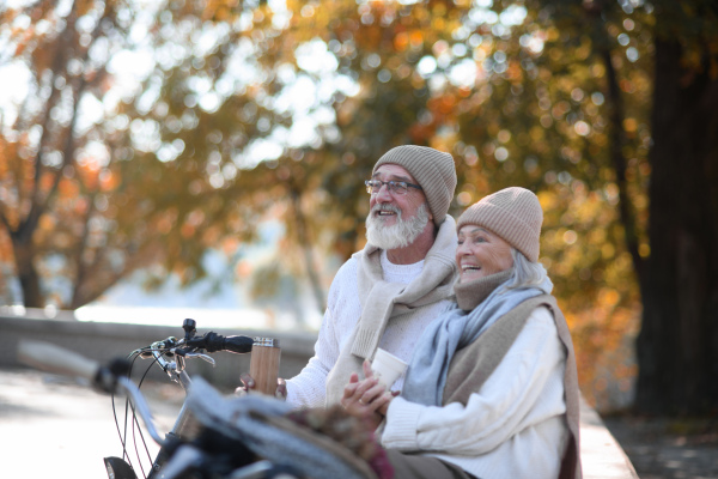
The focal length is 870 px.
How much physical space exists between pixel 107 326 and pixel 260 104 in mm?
5434

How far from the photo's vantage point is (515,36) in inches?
407

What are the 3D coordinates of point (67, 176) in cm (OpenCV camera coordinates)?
(-575, -124, 1712)

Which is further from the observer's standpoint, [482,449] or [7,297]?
[7,297]

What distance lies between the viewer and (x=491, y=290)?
303 cm

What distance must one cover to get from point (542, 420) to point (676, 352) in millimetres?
8185

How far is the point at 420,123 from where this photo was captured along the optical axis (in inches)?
472

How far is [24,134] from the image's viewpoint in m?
16.5

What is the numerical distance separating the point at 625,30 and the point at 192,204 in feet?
27.4

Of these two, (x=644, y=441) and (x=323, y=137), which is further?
(x=323, y=137)

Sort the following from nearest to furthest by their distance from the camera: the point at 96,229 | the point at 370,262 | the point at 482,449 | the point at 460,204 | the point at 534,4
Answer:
1. the point at 482,449
2. the point at 370,262
3. the point at 534,4
4. the point at 460,204
5. the point at 96,229

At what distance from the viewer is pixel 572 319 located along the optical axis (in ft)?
55.1

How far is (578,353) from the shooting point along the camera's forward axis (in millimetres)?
17453

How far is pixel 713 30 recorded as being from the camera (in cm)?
785

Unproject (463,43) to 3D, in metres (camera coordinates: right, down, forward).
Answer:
(1.32, -2.46, 10.90)

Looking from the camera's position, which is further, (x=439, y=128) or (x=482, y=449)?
(x=439, y=128)

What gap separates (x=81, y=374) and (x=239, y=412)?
469 mm

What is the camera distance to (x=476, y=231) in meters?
3.09

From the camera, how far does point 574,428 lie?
9.34 feet

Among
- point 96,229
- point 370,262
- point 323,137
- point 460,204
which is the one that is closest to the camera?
point 370,262

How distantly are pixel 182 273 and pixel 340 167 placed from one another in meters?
4.23

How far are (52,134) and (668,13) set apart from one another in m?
12.3

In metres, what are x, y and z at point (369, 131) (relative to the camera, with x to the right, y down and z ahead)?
(0.14, -1.53, 12.22)
